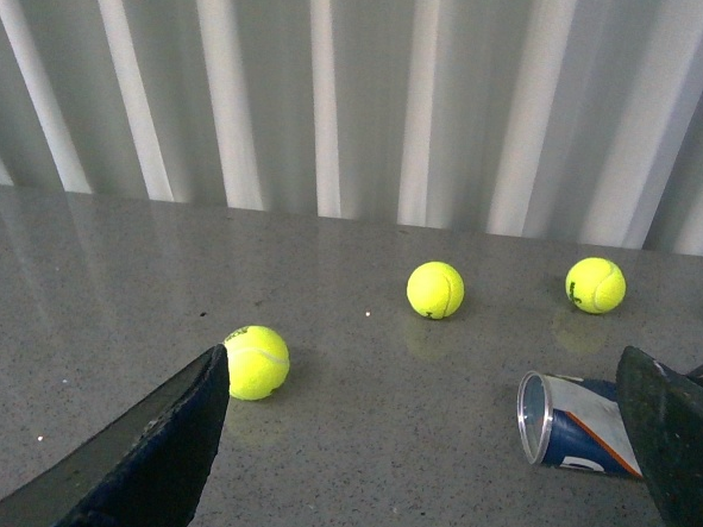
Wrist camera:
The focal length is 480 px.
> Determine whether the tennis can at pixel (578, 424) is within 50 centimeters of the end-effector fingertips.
Yes.
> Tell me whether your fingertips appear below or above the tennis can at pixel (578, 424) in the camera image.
Above.
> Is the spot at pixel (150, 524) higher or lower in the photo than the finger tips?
Lower.
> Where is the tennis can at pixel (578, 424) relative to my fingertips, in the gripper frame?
Right by 15.2 centimeters, down by 22.4 centimeters, forward by 18.2 centimeters.
